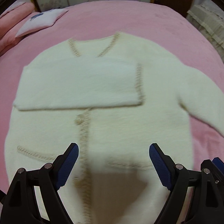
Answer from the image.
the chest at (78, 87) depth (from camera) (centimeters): 25.5
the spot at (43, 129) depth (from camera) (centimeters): 23.2
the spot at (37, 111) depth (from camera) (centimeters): 24.8
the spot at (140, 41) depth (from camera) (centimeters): 30.6
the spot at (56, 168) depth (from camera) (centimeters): 6.8
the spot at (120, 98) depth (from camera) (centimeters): 24.0
